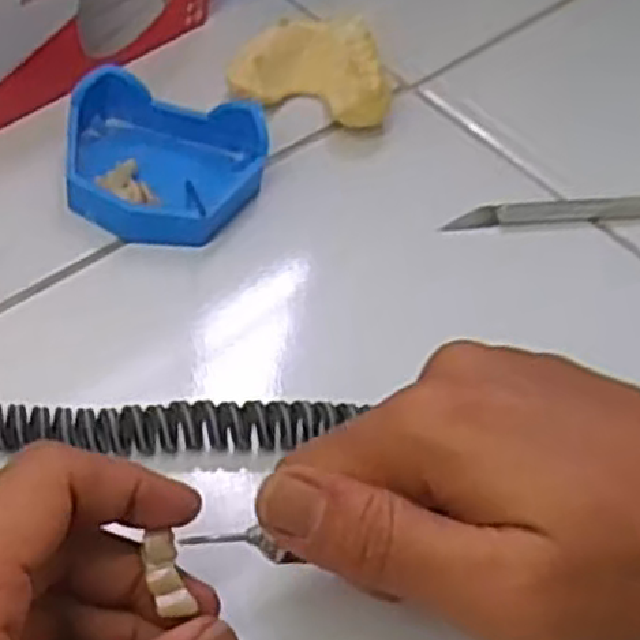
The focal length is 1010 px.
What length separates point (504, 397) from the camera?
272 millimetres

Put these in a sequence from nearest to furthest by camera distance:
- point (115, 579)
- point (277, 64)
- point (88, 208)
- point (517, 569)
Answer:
point (517, 569) < point (115, 579) < point (88, 208) < point (277, 64)

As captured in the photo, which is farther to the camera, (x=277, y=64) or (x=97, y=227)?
(x=277, y=64)

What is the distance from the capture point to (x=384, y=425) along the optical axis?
27.2cm

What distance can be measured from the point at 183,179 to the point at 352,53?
98mm

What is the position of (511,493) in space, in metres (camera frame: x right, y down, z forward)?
(0.046, 0.042, 0.250)

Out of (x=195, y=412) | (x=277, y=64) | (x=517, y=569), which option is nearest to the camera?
(x=517, y=569)

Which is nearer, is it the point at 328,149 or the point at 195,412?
the point at 195,412

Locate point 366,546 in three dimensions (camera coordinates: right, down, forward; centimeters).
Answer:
(1.2, 5.7, 25.2)

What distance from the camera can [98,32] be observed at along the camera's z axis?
0.434 m

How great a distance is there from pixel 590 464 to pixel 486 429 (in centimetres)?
2.6

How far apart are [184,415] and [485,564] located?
5.02 inches

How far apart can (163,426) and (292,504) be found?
0.303ft

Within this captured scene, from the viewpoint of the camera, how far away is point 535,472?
0.252 meters

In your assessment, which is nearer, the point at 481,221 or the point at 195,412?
the point at 195,412

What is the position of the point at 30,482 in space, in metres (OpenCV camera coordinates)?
(-0.069, 0.039, 0.235)

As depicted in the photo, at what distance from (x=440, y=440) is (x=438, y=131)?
0.756ft

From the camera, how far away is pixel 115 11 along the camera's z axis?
43.4cm

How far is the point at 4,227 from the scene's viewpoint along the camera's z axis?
0.390 metres

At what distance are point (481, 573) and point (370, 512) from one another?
30 millimetres

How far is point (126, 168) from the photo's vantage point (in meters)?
0.404

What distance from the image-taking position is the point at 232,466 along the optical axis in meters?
0.343

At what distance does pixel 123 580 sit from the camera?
0.883 feet
